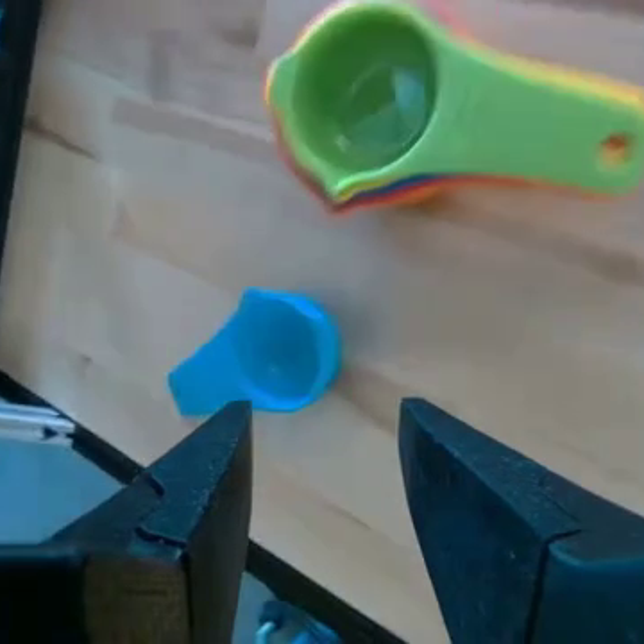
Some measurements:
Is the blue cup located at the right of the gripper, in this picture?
No
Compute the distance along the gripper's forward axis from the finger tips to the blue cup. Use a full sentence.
For the fingertips to be even with the blue cup, the arm must advance 18.9 cm.
